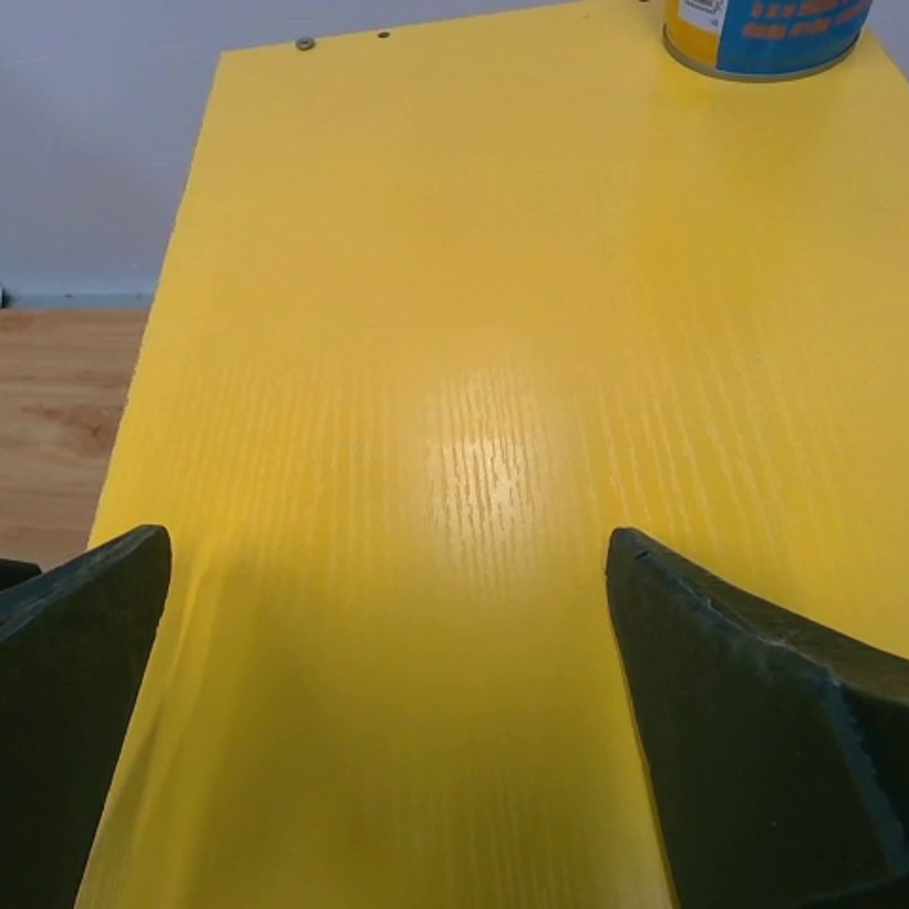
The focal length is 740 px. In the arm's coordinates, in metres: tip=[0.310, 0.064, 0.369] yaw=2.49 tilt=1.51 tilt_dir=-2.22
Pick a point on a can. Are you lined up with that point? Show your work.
Can: pixel (735, 38)
Going straight down, the gripper lands at: (393, 570)
Error right in the picture: about 0.111 m
Error up in the picture: about 0.171 m
Picture right, in the arm's axes = (cos(yaw), sin(yaw)) = (cos(2.49), sin(2.49)) = (-0.795, 0.606)
Picture up, in the arm's axes = (-sin(yaw), cos(yaw)) = (-0.606, -0.795)
Move = error right * picture right + error up * picture up = 0.111 * (-0.795, 0.606) + 0.171 * (-0.606, -0.795) = (-0.192, -0.069) m
New position = tip + move = (0.310, 0.064) + (-0.192, -0.069) = (0.118, -0.005) m
Length of the move = sqrt((-0.192)^2 + (-0.069)^2) = 0.204 m
Lined up (within 0.02 m)? 0.204 >= 0.02, so no
